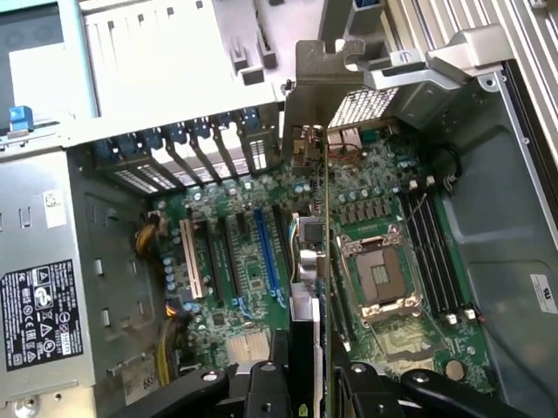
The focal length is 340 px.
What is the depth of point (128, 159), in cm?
28.6
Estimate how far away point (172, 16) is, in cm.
45.6
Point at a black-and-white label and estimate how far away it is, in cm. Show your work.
Pixel: (41, 324)
Edge pixels: (33, 267), (45, 362)
Span in pixels = sqrt((45 - 33)**2 + (362 - 267)**2) = 96 px
Actual span ~ 6.4 cm
Distance from the camera = focal length * actual span / span in pixels = 340 * 6.4 / 96 = 22.7 cm
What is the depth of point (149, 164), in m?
0.300
